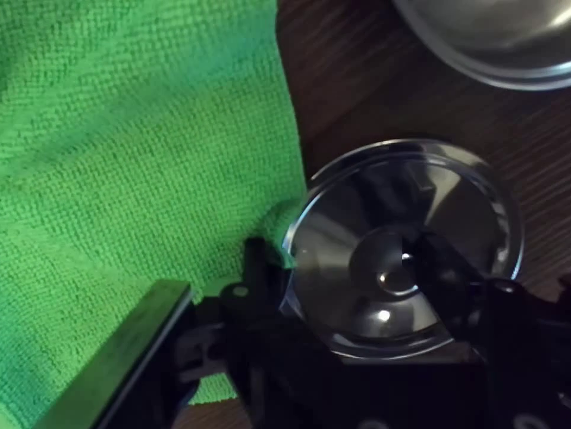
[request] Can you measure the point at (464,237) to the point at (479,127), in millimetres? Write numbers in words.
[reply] forty-two millimetres
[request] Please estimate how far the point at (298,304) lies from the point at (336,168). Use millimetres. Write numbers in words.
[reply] fifty-seven millimetres
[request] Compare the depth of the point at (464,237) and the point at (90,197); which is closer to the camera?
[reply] the point at (90,197)
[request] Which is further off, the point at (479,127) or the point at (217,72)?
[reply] the point at (479,127)
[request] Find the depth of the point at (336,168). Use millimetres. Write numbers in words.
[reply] one hundred fifty-four millimetres
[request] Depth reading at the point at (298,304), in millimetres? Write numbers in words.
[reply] one hundred seventy-four millimetres
